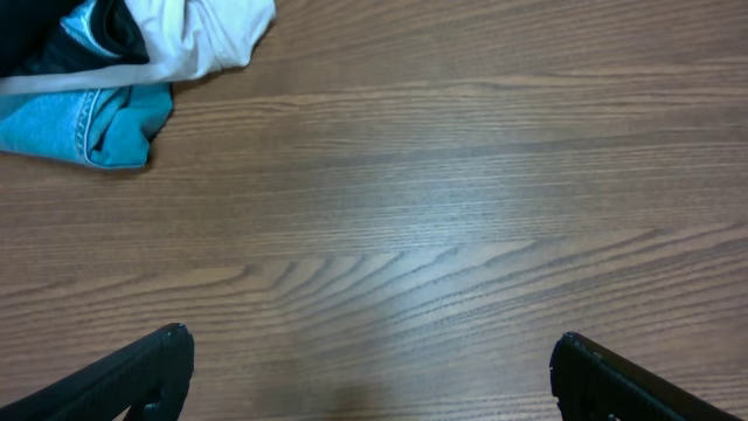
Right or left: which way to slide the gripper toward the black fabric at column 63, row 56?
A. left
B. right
A
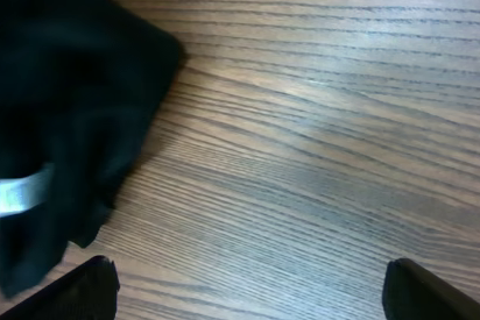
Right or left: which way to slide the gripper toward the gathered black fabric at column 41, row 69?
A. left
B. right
A
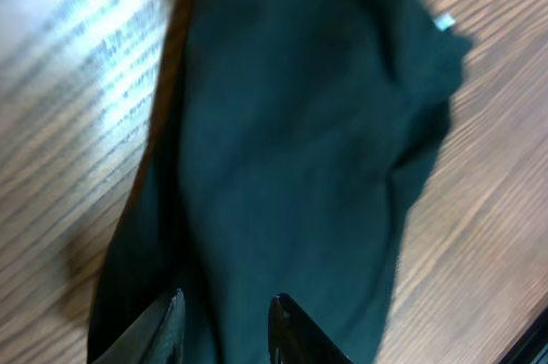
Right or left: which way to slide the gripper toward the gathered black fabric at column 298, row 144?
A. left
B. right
B
